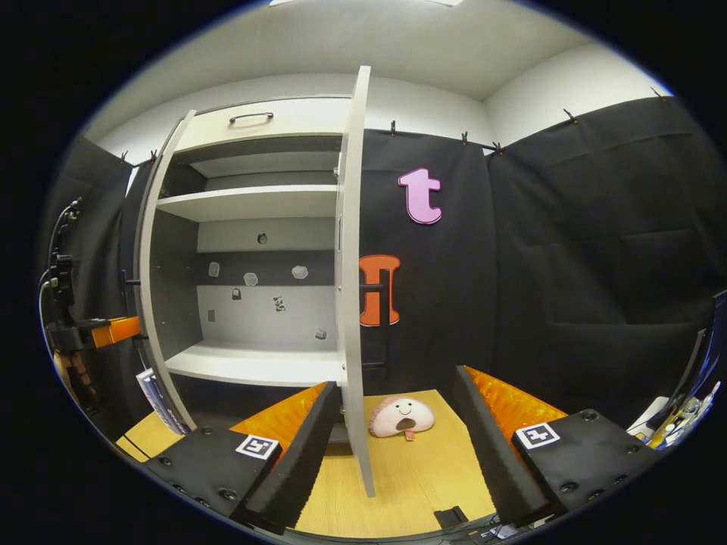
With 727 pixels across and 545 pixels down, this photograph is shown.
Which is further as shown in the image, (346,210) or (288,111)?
(288,111)

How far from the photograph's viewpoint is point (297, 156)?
1.230 feet

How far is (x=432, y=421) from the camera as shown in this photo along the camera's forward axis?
0.390 m

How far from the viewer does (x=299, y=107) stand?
289 mm

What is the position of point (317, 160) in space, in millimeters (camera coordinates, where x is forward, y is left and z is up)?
(407, 91, 237)

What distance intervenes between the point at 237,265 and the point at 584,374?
873 millimetres

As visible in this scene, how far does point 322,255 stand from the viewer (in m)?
0.500

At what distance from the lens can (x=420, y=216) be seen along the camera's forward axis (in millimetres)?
622

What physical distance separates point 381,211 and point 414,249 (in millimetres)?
142

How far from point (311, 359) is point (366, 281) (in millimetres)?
264

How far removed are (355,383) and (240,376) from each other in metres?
0.254

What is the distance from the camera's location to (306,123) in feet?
0.952

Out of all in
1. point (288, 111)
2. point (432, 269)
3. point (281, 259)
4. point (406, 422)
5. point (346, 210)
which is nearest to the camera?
point (346, 210)

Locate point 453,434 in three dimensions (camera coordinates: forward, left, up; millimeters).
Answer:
(371, -175, -381)

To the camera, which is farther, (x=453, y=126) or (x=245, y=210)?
(x=453, y=126)

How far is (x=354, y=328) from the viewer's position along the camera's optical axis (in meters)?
0.145

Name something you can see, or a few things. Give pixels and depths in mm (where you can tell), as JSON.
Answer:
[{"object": "plush toy", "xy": [401, 416], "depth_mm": 386}, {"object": "cabinet shelf", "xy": [251, 203], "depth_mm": 343}, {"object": "table", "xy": [418, 484]}]

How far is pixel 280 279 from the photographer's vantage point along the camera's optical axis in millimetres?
489
